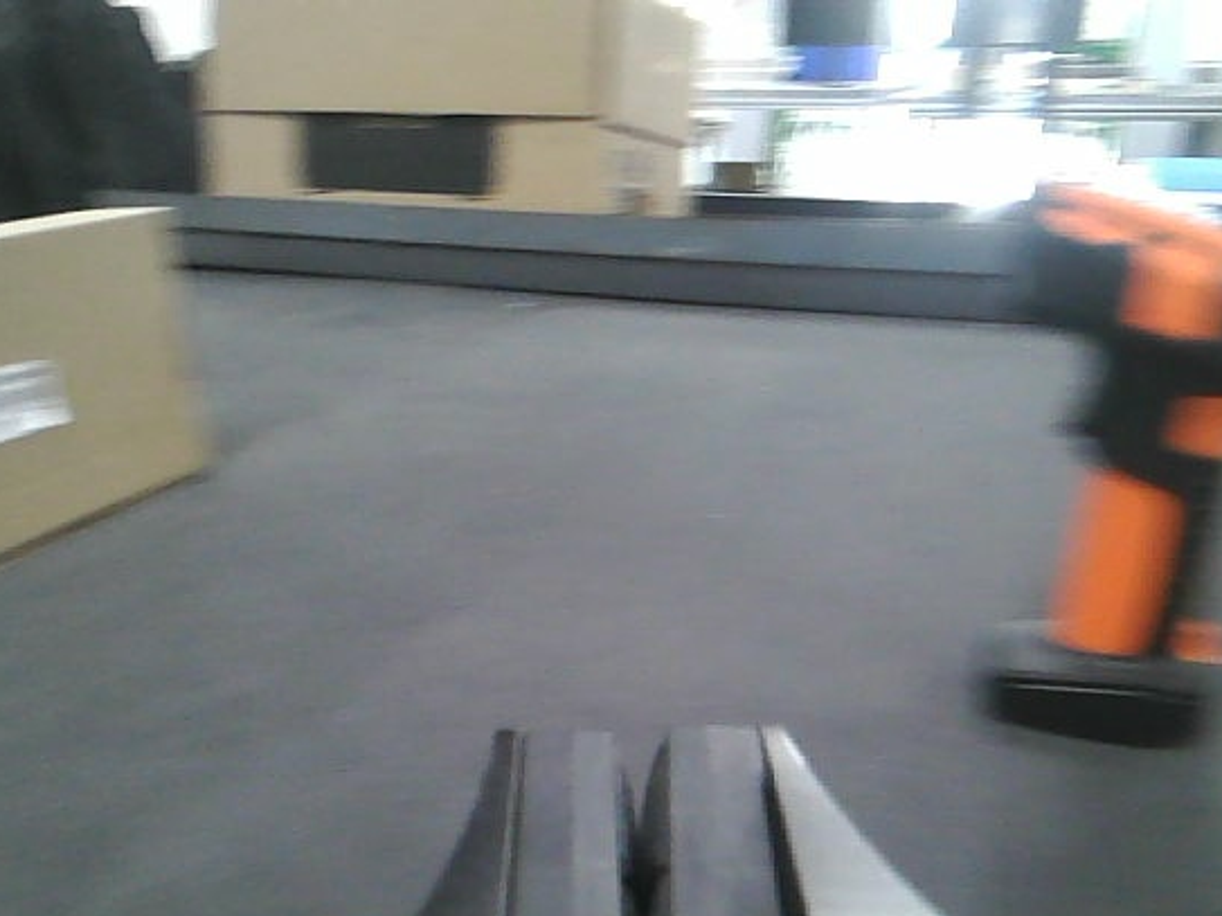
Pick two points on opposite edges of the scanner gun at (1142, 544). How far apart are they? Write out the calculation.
True size ≈ 18.0 cm
Endpoints: (1108, 741), (1202, 211)
Size in pixels = √((1202 - 1108)² + (741 - 211)²) = 538 px
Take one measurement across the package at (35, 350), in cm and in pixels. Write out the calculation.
True size ≈ 14.7 cm
Endpoints: (16, 223), (63, 528)
Size in pixels = √((63 - 16)² + (528 - 223)²) = 309 px
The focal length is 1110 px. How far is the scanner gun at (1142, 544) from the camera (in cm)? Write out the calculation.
Depth = focal length × true size / size in pixels = 1110 × 18.0 / 538 = 37.1 cm
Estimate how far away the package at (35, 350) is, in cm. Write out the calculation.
Depth = focal length × true size / size in pixels = 1110 × 14.7 / 309 = 52.8 cm
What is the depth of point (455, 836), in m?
0.349
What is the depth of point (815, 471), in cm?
66.4
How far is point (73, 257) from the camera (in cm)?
54.0
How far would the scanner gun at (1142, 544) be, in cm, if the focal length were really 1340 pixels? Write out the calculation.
Depth = focal length × true size / size in pixels = 1340 × 18.0 / 538 = 44.8 cm
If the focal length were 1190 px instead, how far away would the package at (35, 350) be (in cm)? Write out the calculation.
Depth = focal length × true size / size in pixels = 1190 × 14.7 / 309 = 56.6 cm
